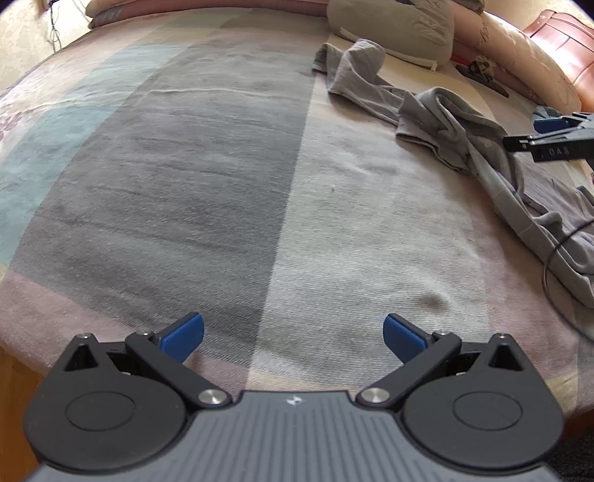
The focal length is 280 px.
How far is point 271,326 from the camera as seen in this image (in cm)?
16.0

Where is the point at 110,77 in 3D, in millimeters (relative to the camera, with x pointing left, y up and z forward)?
(296, 280, 307)

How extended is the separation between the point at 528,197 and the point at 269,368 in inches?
14.30

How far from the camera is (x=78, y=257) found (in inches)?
6.44

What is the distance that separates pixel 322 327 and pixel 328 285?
0.028 meters

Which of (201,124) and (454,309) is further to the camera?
(201,124)

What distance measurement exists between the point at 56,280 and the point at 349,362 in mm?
217

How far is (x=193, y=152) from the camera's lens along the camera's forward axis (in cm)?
22.4

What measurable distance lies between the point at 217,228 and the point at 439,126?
26.1 cm

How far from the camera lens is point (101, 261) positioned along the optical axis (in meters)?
0.165

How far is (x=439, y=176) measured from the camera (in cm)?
25.0

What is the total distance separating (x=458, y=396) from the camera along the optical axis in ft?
0.171

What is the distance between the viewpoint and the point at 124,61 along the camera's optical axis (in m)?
0.341

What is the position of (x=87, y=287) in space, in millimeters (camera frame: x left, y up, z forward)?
(146, -26, 154)

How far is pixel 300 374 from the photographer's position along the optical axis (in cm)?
14.9

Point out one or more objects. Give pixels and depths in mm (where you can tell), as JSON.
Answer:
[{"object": "garment", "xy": [446, 126], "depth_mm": 251}, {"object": "thin black cable", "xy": [544, 279]}]

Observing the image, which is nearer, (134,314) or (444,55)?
(134,314)

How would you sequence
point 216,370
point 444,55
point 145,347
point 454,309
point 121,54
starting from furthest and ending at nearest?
point 444,55 → point 121,54 → point 454,309 → point 216,370 → point 145,347
